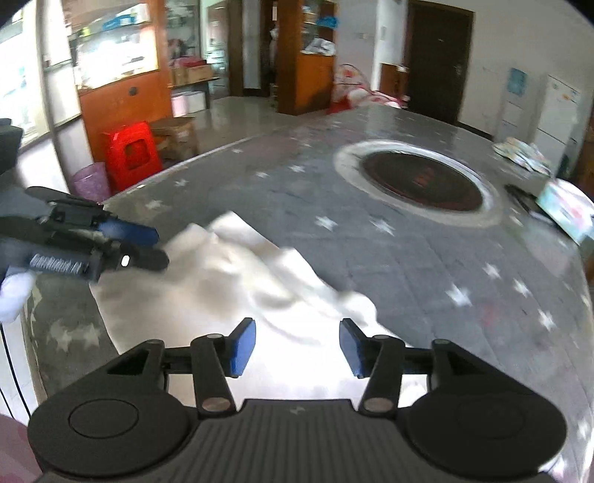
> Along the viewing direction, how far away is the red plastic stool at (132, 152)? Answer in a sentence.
In this image, the depth of the red plastic stool at (132, 152) is roughly 145.4 cm.
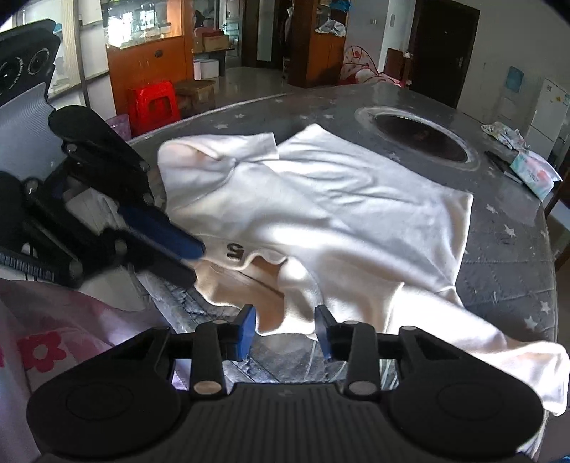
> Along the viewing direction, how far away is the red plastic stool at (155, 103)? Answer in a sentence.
In this image, the depth of the red plastic stool at (155, 103) is roughly 148.2 cm.
